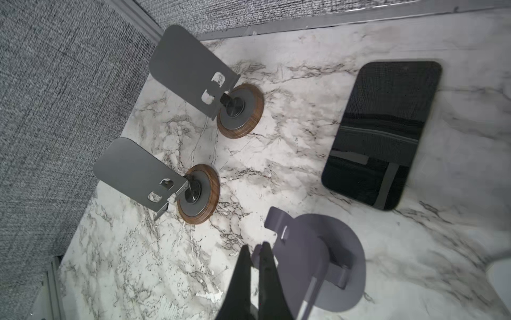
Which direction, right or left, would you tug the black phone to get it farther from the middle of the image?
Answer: Right.
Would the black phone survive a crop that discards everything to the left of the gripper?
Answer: Yes.
